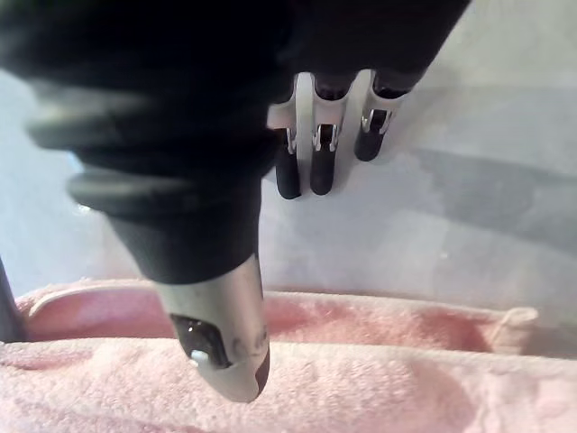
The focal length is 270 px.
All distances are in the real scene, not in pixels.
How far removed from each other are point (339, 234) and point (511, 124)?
0.341 ft

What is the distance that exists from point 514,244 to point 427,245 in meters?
0.049

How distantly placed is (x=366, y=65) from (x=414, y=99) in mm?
83

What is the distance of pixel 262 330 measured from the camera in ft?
0.271

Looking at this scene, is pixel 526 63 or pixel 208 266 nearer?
pixel 208 266

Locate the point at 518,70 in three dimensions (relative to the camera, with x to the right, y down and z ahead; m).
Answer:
(0.115, -0.075, 0.130)

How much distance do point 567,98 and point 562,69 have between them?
1.5cm

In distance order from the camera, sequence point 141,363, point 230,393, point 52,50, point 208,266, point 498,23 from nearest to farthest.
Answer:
point 52,50 < point 208,266 < point 230,393 < point 498,23 < point 141,363

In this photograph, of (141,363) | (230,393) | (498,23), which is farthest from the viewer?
(141,363)

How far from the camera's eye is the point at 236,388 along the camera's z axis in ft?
0.281

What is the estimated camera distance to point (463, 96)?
136 mm

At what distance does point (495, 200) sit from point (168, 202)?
0.173 metres

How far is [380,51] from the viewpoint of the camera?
0.072 metres

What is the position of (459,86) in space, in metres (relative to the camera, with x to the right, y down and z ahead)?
(0.088, -0.070, 0.135)

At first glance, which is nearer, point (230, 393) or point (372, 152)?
point (230, 393)

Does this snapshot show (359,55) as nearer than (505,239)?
Yes

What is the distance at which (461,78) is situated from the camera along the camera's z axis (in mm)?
134

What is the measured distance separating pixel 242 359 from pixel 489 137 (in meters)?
0.159

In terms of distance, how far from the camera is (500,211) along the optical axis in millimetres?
154

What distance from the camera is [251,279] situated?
0.237ft

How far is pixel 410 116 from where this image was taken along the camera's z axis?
14.2 cm

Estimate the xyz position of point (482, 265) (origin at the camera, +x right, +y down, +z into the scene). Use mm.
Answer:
(124, 24, 168)

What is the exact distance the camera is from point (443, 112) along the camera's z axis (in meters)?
0.139
